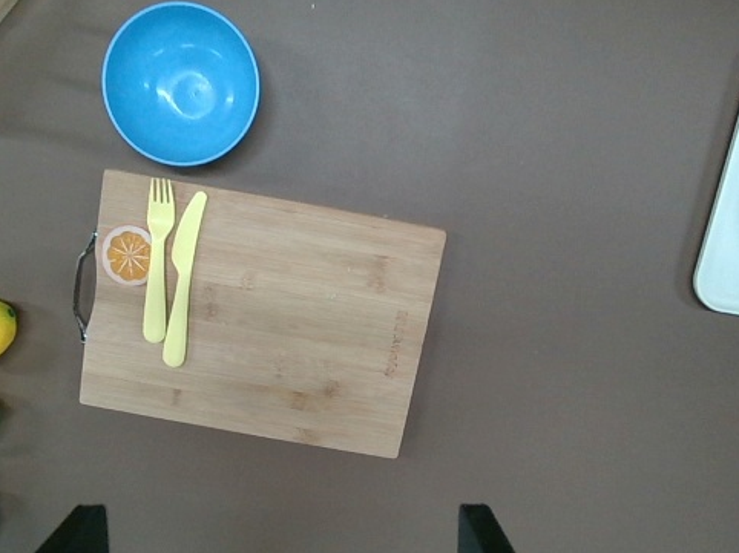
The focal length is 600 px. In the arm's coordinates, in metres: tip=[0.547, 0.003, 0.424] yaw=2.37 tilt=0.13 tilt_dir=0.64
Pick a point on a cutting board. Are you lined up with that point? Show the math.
Cutting board: pixel (312, 297)
Spot straight below the gripper: (320, 263)
Gap right in the image ~ -0.009 m
Gap up in the image ~ -0.034 m
Image right, in the arm's axes = (cos(yaw), sin(yaw)) = (cos(2.37), sin(2.37)) = (-0.717, 0.697)
Image up, in the arm's axes = (-sin(yaw), cos(yaw)) = (-0.697, -0.717)
Move = gap right * image right + gap up * image up = -0.009 * (-0.717, 0.697) + (-0.034) * (-0.697, -0.717) = (0.030, 0.018) m
Target = tip + move = (0.547, 0.003) + (0.030, 0.018) = (0.577, 0.021) m
Distance to move = sqrt(0.030**2 + 0.018**2) = 0.035 m
Lined up (within 0.02 m)? 0.035 >= 0.02, so no
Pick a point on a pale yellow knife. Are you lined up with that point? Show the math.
Pale yellow knife: pixel (186, 239)
Spot straight below the gripper: (320, 263)
Gap right in the image ~ -0.126 m
Gap up in the image ~ 0.026 m
Image right, in the arm's axes = (cos(yaw), sin(yaw)) = (cos(2.37), sin(2.37)) = (-0.717, 0.697)
Image up, in the arm's axes = (-sin(yaw), cos(yaw)) = (-0.697, -0.717)
Move = gap right * image right + gap up * image up = -0.126 * (-0.717, 0.697) + 0.026 * (-0.697, -0.717) = (0.072, -0.106) m
Target = tip + move = (0.547, 0.003) + (0.072, -0.106) = (0.619, -0.103) m
Distance to move = sqrt(0.072**2 + (-0.106)**2) = 0.128 m
Lined up (within 0.02 m)? 0.128 >= 0.02, so no
